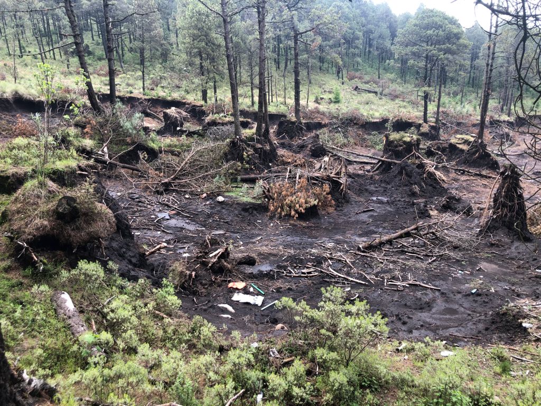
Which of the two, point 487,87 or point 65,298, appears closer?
point 65,298

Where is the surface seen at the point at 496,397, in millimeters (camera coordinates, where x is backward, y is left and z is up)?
(-2682, -1950, -1681)

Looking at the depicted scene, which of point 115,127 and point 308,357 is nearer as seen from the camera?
point 308,357

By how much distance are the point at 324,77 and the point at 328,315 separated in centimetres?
4967

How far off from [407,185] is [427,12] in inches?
1307

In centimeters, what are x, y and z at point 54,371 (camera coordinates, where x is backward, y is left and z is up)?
(-247, 172, -134)

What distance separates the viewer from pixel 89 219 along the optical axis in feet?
15.0

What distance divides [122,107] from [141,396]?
43.1 ft

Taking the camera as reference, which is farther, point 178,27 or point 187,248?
point 178,27

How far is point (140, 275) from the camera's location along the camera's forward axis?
195 inches

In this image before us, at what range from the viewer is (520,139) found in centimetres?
2681

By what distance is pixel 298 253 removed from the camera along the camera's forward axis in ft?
23.3

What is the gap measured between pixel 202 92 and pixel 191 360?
26805 millimetres

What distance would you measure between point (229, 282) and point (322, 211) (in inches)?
196

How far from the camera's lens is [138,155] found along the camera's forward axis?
37.3ft

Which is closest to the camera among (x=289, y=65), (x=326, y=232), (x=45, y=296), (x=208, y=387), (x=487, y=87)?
(x=208, y=387)

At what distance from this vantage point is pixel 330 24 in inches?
741

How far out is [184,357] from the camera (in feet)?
10.4

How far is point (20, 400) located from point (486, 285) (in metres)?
6.85

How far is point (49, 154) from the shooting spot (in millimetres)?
5441

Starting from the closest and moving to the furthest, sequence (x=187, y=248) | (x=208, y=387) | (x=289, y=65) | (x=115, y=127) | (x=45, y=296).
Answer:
1. (x=208, y=387)
2. (x=45, y=296)
3. (x=187, y=248)
4. (x=115, y=127)
5. (x=289, y=65)

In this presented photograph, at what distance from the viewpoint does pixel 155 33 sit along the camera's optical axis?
3400 centimetres

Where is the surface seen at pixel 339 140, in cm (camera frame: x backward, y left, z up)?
(-2077, -464, 415)
